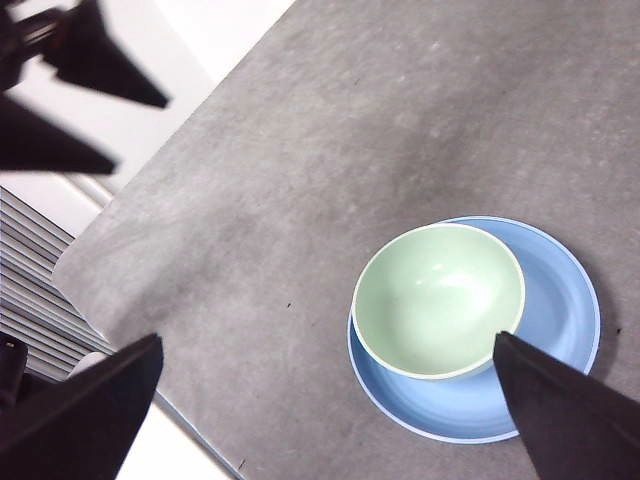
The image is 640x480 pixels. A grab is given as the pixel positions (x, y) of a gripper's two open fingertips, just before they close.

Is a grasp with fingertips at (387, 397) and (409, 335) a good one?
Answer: Yes

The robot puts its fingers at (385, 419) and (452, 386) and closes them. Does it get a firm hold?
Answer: No

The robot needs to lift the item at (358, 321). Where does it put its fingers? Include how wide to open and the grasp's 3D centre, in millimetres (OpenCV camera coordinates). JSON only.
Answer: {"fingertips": [[358, 350], [418, 320]], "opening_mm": 57, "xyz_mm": [50, 82, 379]}

